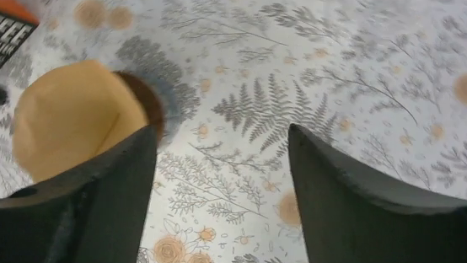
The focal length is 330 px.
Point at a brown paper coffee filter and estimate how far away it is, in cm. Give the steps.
Pixel: (79, 110)
Edge pixels: (12, 143), (126, 86)
Size in the image = √((126 - 12)² + (143 - 86)²) = 127 px
True size ≈ 9.7 cm
Depth = focal length × true size / size in the image = 330 × 9.7 / 127 = 25.2 cm
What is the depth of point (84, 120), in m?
0.287
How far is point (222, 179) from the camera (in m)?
0.422
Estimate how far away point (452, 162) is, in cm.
41.1
